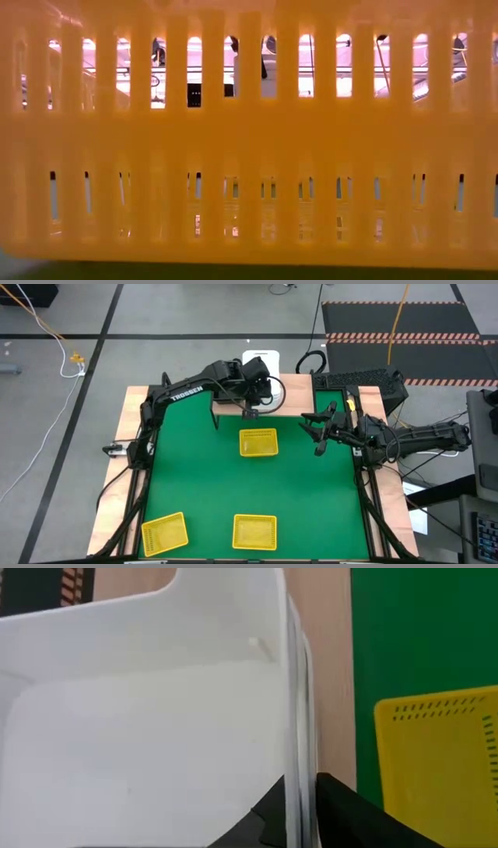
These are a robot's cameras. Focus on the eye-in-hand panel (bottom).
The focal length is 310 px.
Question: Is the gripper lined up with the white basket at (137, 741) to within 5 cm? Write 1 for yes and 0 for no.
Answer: 0

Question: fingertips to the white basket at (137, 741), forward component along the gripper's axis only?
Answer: 4 cm along the approach axis.

